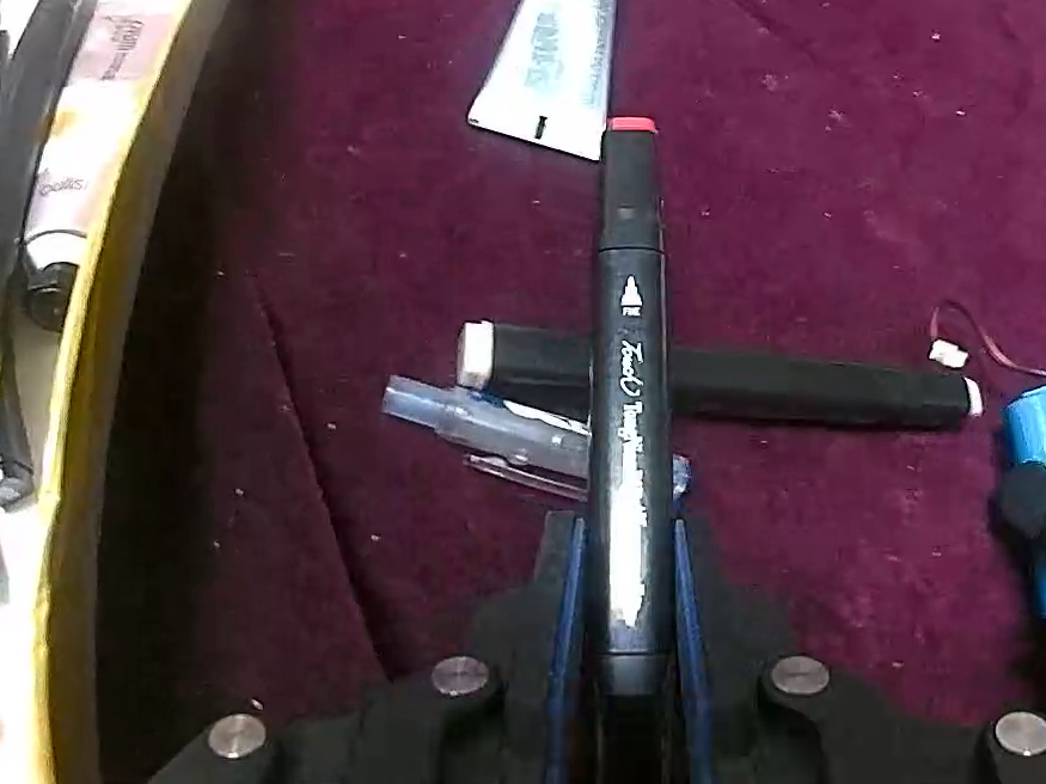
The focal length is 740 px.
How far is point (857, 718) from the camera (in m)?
0.073
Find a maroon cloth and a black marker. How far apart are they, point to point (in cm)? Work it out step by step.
Maroon cloth: at (897, 102), depth ≈ 27.2 cm
Black marker: at (631, 490), depth ≈ 11.7 cm
Gap across the image ≈ 16.1 cm
Depth gap = 27.2 − 11.7 = 15.5 cm
Total distance = √(gap across the image² + depth gap²) = √(16.1² + 15.5²) = 22.3 cm
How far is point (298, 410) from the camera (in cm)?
14.1
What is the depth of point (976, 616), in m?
0.180
